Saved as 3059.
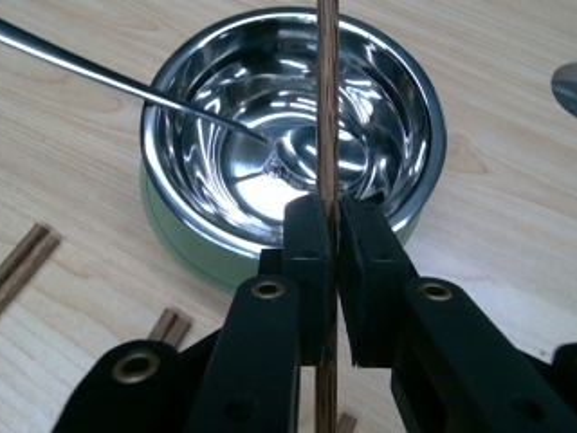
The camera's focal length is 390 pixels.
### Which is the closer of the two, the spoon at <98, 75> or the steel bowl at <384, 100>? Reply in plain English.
When the spoon at <98, 75> and the steel bowl at <384, 100> are compared by distance to the camera, the closer is the spoon.

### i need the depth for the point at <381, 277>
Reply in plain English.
Seen from the camera, the point at <381, 277> lies at a depth of 3in.

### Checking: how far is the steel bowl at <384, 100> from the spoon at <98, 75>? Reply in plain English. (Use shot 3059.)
From the steel bowl at <384, 100> to the spoon at <98, 75> it is 5in.

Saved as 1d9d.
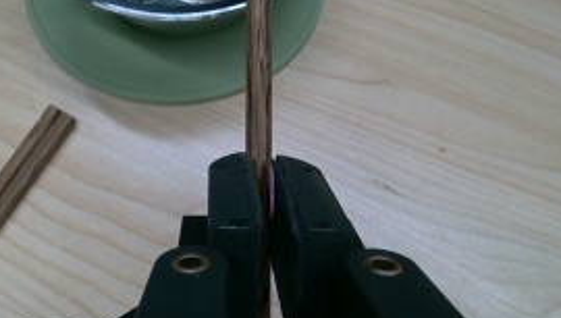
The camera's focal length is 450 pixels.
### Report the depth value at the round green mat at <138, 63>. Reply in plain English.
The round green mat at <138, 63> has a depth from the camera of 9in.

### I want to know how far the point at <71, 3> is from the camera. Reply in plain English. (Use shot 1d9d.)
Relative to the camera, the point at <71, 3> sits at a depth of 9in.

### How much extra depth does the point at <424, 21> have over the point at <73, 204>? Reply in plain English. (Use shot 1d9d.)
The additional distance from the camera to the point at <424, 21>, beyond the point at <73, 204>, is 3in.

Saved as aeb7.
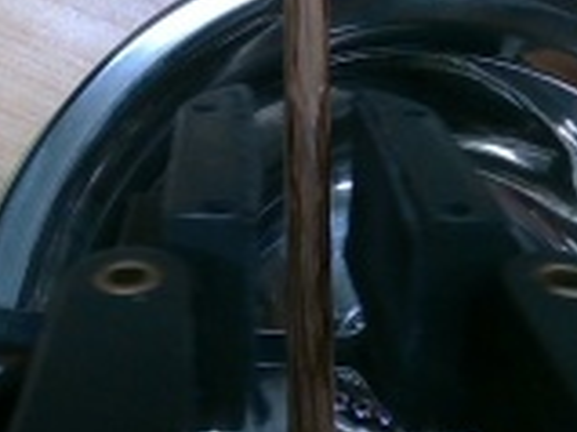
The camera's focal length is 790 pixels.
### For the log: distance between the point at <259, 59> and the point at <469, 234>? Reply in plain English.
A straight line from the point at <259, 59> to the point at <469, 234> would be 2in long.

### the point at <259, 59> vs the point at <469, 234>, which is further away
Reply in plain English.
Comparing the point at <259, 59> with the point at <469, 234>, the object at greater depth is the point at <259, 59>.

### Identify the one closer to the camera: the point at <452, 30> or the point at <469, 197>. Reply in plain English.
Of the point at <452, 30> and the point at <469, 197>, the lower depth value goes to the point at <469, 197>.

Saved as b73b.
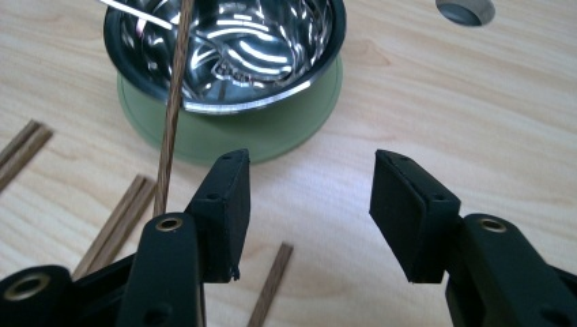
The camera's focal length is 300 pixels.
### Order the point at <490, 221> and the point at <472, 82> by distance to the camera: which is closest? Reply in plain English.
Checking the point at <490, 221> against the point at <472, 82>, the one with less depth is the point at <490, 221>.

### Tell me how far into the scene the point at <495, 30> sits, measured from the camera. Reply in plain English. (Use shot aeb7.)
The point at <495, 30> sits 5in from the camera.

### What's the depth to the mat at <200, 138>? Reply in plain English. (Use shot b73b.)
The depth of the mat at <200, 138> is 7in.

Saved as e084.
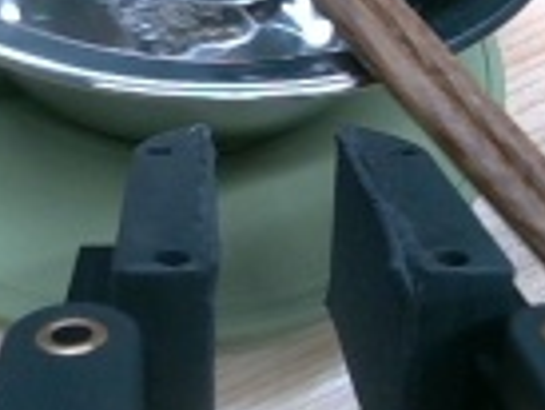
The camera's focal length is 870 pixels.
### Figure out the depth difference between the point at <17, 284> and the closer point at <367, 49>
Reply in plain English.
The range offset of the point at <17, 284> beyond the point at <367, 49> is 1in.

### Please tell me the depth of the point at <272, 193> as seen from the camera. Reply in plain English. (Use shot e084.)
Looking through the camera, the point at <272, 193> is about 7in away.

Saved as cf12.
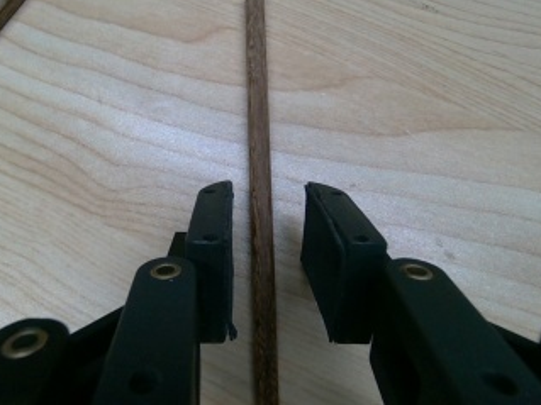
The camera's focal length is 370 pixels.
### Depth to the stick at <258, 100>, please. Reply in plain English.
Measured from the camera, the stick at <258, 100> is 5in away.

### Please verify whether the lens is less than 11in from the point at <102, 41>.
Yes

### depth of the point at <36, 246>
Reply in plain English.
The distance from the camera to the point at <36, 246> is 4in.

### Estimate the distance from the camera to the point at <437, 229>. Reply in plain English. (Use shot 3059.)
The point at <437, 229> appears at a camera distance of 8in.

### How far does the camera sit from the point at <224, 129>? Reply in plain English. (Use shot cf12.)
The distance from the camera to the point at <224, 129> comes out to 5in.

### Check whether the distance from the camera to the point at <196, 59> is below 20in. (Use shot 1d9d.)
Yes

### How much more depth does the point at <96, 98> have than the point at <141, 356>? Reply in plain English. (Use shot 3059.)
The depth gap between the point at <141, 356> and the farther point at <96, 98> is 7in.

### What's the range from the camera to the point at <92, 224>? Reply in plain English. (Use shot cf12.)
From where the picture was taken, the point at <92, 224> is about 4in away.

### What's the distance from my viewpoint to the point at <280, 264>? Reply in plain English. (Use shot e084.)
The point at <280, 264> appears at a camera distance of 6in.

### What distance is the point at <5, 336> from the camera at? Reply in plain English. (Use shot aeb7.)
The photo places the point at <5, 336> at a depth of 4in.

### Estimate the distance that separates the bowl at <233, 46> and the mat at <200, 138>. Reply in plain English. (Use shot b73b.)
The distance separating the bowl at <233, 46> and the mat at <200, 138> is roughly 3in.

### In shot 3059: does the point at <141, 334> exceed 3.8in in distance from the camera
Yes

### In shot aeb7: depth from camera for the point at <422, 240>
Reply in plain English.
As far as I can tell, the point at <422, 240> is 3in from the camera.

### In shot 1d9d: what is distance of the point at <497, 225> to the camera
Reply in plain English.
The range from the camera to the point at <497, 225> is 8in.

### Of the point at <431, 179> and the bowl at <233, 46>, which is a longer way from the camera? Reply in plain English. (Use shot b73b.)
Of the point at <431, 179> and the bowl at <233, 46>, the camera is farther from the bowl at <233, 46>.

